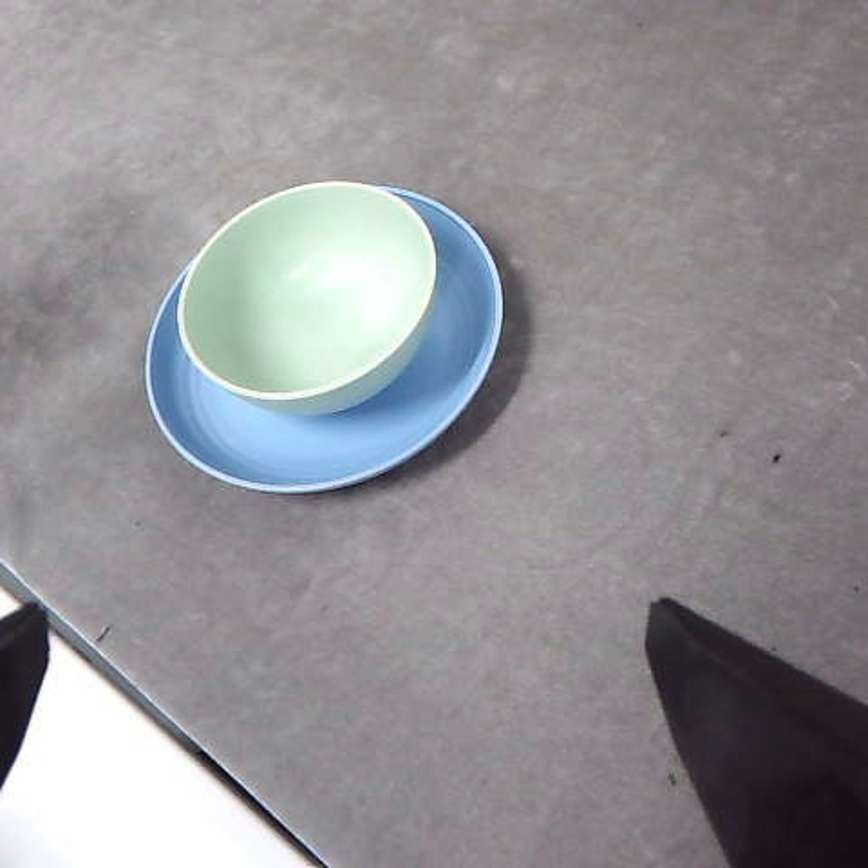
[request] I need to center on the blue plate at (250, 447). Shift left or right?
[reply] left
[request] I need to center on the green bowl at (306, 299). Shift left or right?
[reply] left
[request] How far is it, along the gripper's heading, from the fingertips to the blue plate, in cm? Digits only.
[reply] 29.8
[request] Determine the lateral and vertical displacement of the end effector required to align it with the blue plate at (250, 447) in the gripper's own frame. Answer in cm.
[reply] left: 5.2, down: 9.3
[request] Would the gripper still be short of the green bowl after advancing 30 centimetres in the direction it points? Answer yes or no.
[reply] yes
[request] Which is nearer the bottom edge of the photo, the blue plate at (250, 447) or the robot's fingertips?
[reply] the robot's fingertips
